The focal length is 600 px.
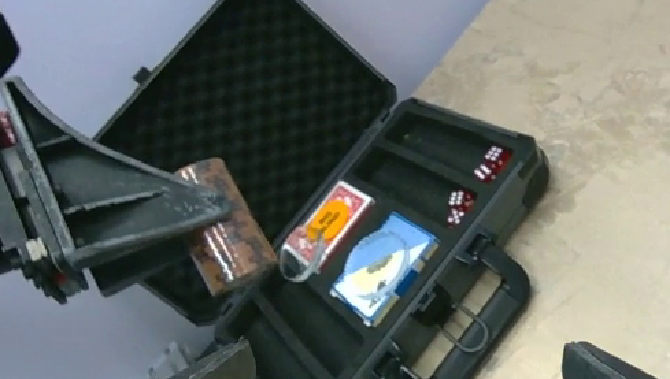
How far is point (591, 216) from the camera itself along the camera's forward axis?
478mm

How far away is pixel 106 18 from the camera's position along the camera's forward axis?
24.37 inches

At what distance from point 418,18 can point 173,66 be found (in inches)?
12.47

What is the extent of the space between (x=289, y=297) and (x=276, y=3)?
0.999 ft

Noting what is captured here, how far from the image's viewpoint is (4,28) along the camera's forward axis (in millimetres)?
356

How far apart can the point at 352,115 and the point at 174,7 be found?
21.2cm

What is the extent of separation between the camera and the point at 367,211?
584 millimetres

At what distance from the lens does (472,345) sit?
18.09 inches

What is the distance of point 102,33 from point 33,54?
6.3 centimetres

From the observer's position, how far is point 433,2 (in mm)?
768

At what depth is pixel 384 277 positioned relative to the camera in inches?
19.58

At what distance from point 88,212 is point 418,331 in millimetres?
278

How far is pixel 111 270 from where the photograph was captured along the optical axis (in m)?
0.346

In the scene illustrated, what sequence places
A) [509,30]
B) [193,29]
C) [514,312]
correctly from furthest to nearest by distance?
[509,30] → [193,29] → [514,312]

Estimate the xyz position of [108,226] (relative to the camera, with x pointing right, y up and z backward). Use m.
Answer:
(-0.110, -0.019, -0.310)

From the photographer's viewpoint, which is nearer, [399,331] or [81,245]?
[81,245]

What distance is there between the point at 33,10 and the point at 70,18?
0.030 m

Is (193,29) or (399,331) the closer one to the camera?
(399,331)

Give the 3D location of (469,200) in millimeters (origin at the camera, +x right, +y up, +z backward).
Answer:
(120, -10, -521)

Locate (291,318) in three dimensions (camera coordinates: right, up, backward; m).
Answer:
(-0.041, -0.126, -0.591)

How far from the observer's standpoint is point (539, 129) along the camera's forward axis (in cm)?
57.6

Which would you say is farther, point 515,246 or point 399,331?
point 515,246

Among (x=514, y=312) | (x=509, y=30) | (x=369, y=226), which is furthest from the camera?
(x=509, y=30)
